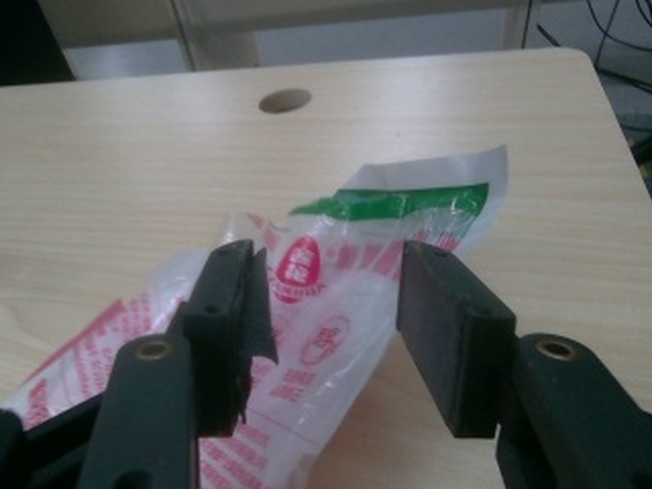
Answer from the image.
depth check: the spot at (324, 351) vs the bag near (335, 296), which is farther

bag near (335, 296)

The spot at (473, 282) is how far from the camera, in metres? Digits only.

0.084

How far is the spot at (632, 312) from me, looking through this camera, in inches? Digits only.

8.3

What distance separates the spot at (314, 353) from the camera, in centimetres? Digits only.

14.2

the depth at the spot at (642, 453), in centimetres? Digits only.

5.2

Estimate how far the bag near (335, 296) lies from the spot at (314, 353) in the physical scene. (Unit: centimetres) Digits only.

2.4

